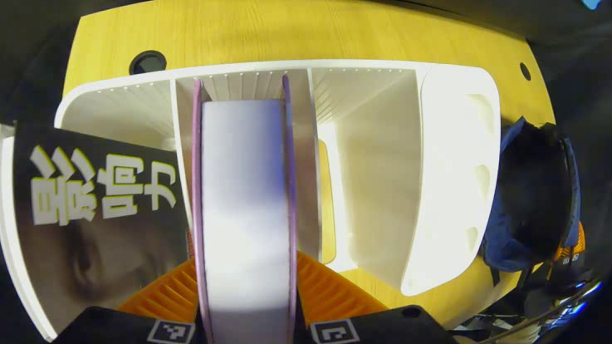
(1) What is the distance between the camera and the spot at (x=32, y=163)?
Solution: About 2.8 in
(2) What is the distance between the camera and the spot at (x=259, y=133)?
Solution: About 4.1 in
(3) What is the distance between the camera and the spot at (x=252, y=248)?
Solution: About 3.9 in
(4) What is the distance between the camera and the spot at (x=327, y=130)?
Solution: About 14.5 in
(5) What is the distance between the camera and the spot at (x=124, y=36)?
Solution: About 10.7 in
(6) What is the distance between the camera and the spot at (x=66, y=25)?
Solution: About 8.8 in
